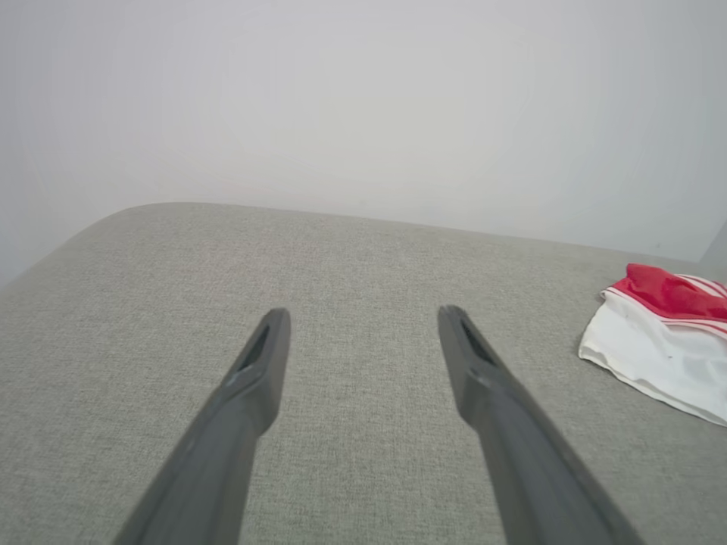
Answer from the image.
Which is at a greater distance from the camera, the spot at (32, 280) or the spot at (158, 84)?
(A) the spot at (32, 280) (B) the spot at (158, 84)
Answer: B
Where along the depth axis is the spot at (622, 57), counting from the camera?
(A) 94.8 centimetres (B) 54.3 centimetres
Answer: B
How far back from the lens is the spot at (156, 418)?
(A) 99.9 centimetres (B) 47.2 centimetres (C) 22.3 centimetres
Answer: C
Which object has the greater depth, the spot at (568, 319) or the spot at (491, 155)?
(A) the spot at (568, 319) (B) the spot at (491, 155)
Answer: B
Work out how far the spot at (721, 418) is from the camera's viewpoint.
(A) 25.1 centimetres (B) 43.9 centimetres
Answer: A
